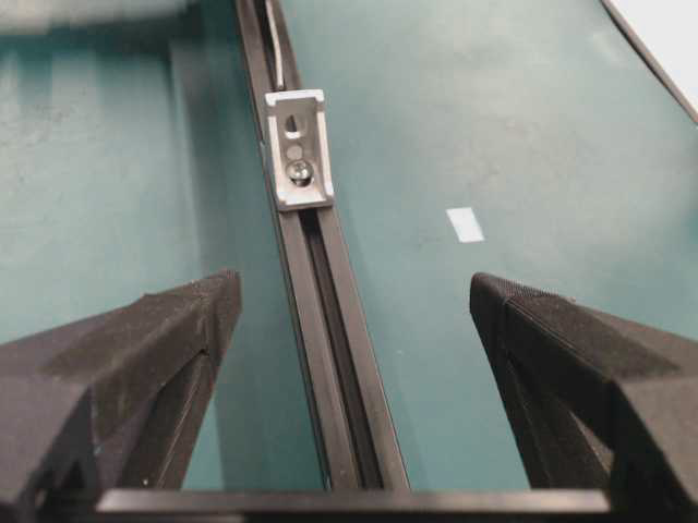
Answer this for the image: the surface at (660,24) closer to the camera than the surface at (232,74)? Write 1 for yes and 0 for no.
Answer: 0
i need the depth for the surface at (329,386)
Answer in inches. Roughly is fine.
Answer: 7 inches.
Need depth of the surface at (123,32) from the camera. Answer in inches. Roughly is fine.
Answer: 13 inches.
